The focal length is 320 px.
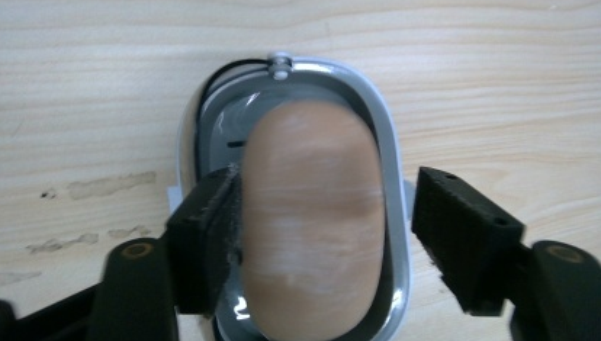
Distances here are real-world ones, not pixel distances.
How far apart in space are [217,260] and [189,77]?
0.382 feet

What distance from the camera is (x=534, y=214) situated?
211 millimetres

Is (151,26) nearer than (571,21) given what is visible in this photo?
Yes

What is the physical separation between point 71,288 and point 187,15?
0.479 feet

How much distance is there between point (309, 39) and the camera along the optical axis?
17.8 cm

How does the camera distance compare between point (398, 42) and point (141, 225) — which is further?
point (398, 42)

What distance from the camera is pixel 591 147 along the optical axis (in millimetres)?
225

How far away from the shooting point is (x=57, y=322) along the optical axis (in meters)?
0.061

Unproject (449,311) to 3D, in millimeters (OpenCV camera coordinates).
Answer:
(92, 87, 194)

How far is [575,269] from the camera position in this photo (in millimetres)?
60

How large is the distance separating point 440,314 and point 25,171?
0.774 feet

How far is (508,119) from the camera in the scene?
0.683 ft

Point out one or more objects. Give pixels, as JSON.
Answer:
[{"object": "oval dish", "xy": [395, 176]}]

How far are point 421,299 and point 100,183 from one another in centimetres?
18.9

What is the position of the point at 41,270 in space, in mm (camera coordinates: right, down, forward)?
(-120, 47, 145)

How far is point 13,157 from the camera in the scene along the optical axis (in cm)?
14.4

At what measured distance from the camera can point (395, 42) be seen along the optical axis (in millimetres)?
190
